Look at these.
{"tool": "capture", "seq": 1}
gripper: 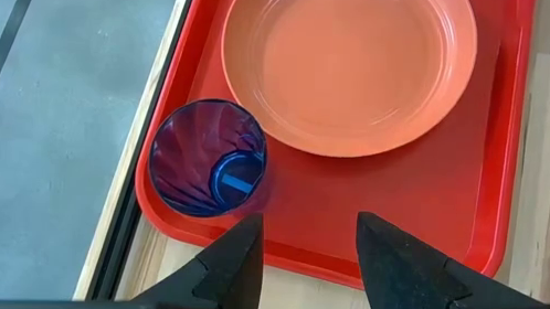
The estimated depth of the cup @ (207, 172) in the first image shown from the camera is 14.3 inches.
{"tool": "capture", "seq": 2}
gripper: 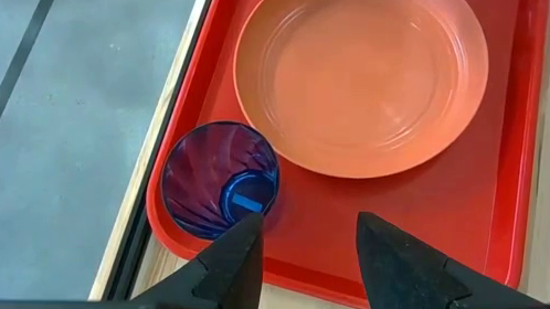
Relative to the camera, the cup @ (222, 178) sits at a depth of 14.0 inches.
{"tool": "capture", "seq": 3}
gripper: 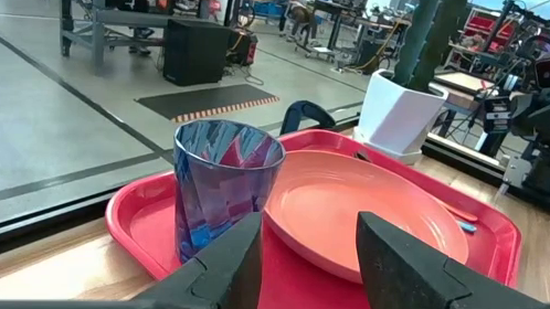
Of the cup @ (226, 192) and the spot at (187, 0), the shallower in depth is the cup @ (226, 192).
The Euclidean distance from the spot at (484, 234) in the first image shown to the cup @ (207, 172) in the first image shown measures 10.6 inches.
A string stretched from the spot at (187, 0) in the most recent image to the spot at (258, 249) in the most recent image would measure 163.5 inches.
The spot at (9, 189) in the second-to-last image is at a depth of 56.2 inches.
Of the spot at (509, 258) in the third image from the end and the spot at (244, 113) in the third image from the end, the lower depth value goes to the spot at (244, 113) in the third image from the end.
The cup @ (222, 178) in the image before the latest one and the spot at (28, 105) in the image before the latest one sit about 61.7 inches from each other.
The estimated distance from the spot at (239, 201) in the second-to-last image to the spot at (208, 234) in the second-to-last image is 3.7 inches.
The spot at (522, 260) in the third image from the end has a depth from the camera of 12.5 inches.
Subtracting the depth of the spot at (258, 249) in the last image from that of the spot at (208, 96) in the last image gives 125.2 inches.
